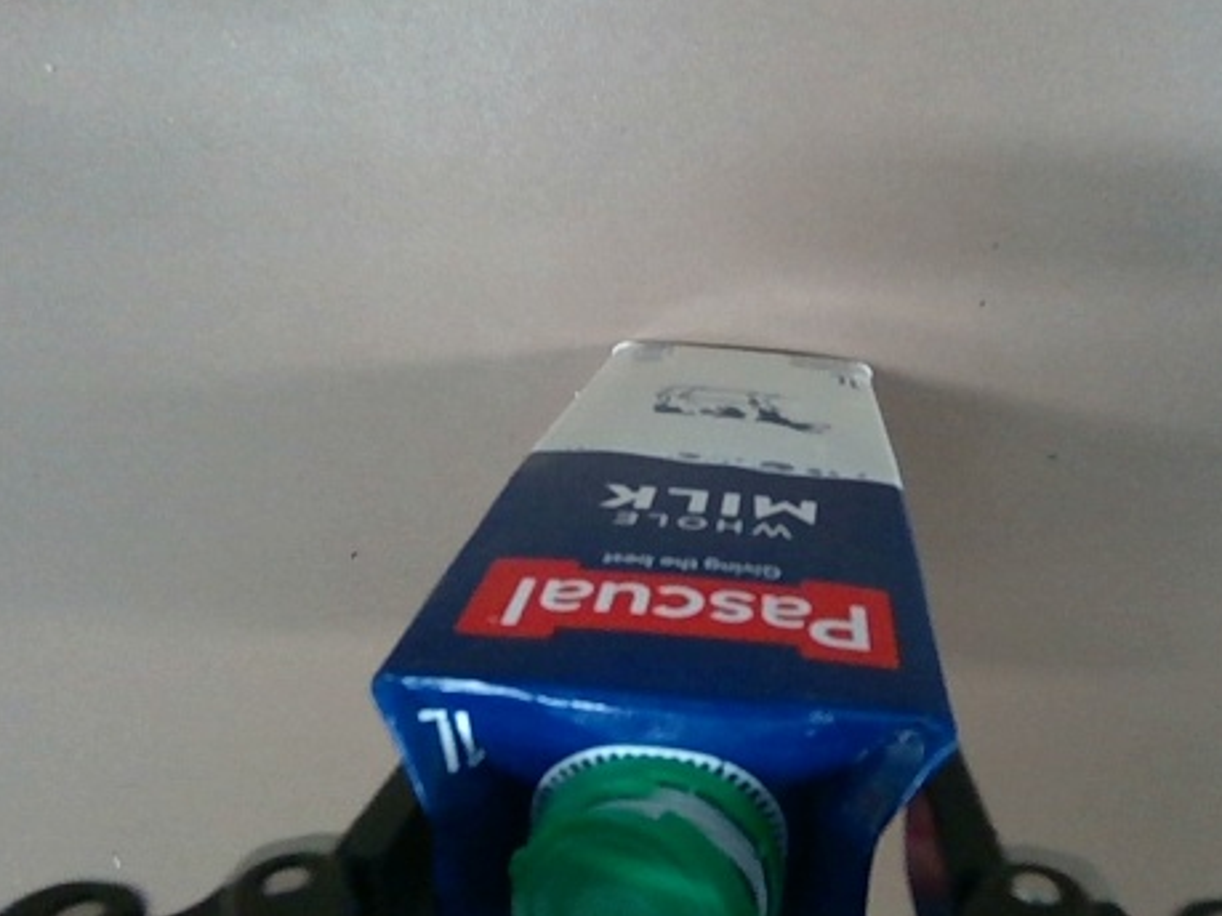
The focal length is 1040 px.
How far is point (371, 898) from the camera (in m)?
0.118
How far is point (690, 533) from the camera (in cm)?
15.6
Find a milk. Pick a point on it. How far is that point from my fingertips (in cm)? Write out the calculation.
Where the fingertips would meet: at (689, 814), depth ≈ 16.4 cm
Milk: at (690, 571), depth ≈ 14.4 cm
Forward = object depth − fingertip depth = 14.4 − 16.4 = -2.0 cm
Right of the fingertips ≈ 0.2 cm
Down from the fingertips ≈ -4.2 cm
Total distance = √(forward² + right² + down²) = √((-2.0)² + 0.2² + (-4.2)²) = 4.7 cm
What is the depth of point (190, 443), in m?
0.313
